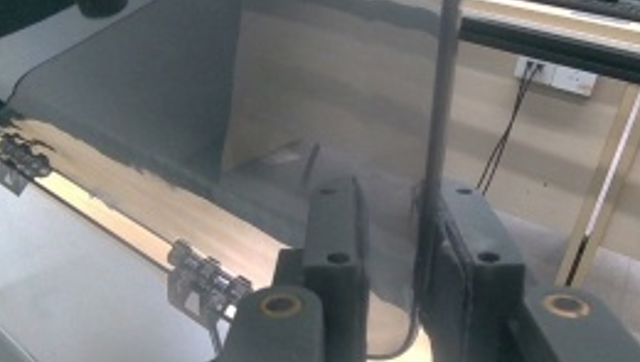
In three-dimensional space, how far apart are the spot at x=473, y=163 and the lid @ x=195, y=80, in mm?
about 1250mm
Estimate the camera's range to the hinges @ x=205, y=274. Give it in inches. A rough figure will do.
about 6in
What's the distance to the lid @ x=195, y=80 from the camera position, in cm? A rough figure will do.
about 15cm
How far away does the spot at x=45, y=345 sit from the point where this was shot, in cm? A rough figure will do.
about 24cm
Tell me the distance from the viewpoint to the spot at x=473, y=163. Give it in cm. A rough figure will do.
about 133cm
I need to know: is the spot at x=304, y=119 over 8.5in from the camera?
no
